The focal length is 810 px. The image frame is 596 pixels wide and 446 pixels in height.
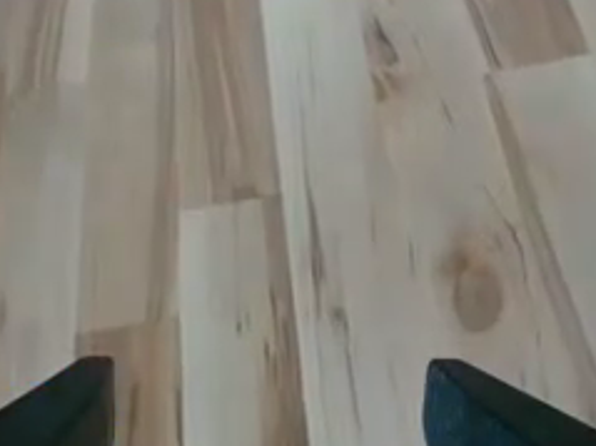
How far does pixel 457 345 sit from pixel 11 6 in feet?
1.007

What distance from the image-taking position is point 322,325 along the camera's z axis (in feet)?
0.989

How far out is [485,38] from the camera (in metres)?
0.365

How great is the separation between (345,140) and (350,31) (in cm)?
6.4

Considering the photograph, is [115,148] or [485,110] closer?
[485,110]

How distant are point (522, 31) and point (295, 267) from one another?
0.148 meters

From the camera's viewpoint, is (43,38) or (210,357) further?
(43,38)

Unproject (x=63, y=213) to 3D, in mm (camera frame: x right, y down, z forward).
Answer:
(-104, -4, 350)

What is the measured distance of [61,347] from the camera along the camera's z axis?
0.313 meters

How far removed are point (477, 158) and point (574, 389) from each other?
0.101m

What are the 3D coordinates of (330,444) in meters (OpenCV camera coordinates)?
(0.010, 0.076, 0.276)

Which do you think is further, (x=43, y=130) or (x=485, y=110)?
(x=43, y=130)

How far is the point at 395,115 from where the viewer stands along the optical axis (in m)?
0.350

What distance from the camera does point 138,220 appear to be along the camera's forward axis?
1.121 feet

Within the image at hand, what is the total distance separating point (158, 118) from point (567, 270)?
0.188 metres

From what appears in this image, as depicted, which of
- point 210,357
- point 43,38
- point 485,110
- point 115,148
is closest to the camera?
point 210,357

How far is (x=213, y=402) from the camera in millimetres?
291

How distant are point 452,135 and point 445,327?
87 millimetres

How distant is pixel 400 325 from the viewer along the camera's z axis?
0.297 m

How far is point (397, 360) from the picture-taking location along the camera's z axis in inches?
11.40

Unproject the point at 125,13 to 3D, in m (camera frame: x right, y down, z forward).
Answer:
(-0.090, -0.108, 0.416)

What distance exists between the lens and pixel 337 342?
29.7 centimetres

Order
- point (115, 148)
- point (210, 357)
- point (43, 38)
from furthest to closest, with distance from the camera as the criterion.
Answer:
1. point (43, 38)
2. point (115, 148)
3. point (210, 357)
